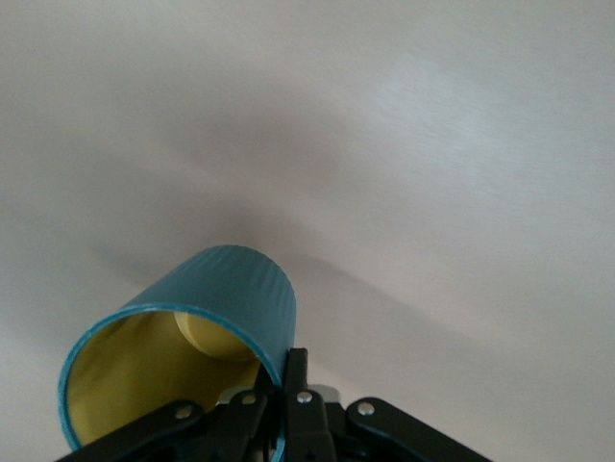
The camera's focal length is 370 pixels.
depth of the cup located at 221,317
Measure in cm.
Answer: 12.8cm
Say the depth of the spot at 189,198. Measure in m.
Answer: 0.264m
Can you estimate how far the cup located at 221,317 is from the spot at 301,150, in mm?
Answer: 147mm
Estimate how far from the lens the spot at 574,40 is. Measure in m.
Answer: 0.213m
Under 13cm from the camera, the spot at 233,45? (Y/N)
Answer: N
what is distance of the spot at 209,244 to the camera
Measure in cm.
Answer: 27.4cm
